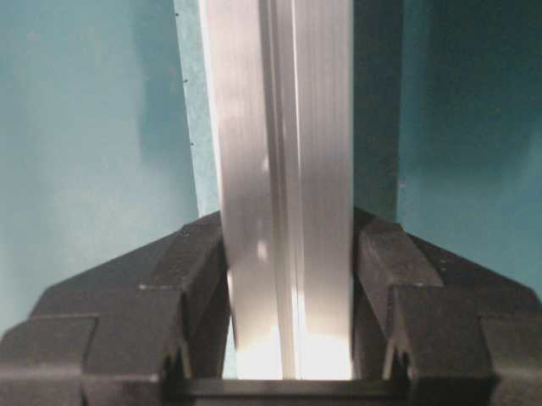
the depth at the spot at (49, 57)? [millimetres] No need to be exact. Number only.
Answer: 162
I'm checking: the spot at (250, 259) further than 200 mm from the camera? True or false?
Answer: false
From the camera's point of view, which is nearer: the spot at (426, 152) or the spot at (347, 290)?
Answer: spot at (347, 290)
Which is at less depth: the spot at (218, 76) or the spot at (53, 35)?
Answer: spot at (218, 76)
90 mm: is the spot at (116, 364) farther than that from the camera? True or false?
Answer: false
